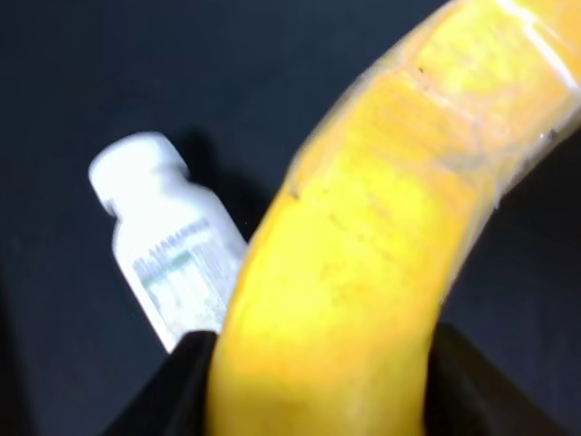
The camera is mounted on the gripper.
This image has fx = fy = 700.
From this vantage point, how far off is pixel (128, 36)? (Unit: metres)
around 0.340 m
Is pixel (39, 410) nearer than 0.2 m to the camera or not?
no
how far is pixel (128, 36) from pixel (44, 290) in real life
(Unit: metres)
around 0.127 m
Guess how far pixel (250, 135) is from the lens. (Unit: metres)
around 0.324 m
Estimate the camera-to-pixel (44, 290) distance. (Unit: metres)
around 0.323 m
